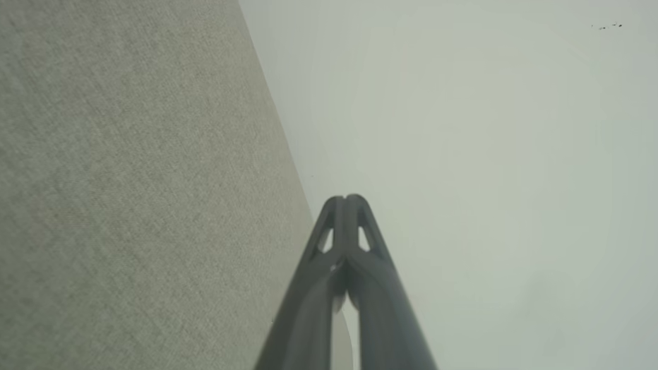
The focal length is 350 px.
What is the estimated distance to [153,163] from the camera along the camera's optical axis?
213 mm

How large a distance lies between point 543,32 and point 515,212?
386 mm

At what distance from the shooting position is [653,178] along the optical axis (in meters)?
0.660

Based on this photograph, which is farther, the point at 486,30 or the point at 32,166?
the point at 486,30

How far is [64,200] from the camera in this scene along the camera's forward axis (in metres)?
0.160

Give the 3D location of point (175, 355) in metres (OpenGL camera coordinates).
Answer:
(-0.091, -0.101, -0.213)

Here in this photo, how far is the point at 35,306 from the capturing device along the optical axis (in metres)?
0.145

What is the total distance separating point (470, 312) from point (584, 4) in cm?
79.8

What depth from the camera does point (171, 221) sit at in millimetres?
222

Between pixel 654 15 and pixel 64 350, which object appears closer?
pixel 64 350

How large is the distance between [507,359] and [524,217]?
605 mm

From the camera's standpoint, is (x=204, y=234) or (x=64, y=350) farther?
(x=204, y=234)

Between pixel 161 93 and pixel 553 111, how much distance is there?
2.151 feet

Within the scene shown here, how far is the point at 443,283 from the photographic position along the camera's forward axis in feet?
2.961

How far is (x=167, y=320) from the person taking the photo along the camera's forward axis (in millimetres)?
210

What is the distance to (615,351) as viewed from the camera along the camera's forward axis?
99.8 cm

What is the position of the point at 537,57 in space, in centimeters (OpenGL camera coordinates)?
(35.9, 22.1, -56.0)

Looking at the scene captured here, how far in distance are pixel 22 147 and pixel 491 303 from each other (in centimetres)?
103.2

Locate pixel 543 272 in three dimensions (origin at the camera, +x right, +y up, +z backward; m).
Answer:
(0.551, -0.225, -0.844)

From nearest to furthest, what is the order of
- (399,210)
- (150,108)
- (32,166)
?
(32,166) → (150,108) → (399,210)

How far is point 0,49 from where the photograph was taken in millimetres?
140

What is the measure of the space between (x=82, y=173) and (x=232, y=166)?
137 millimetres

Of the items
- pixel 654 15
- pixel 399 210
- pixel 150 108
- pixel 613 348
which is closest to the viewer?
pixel 150 108
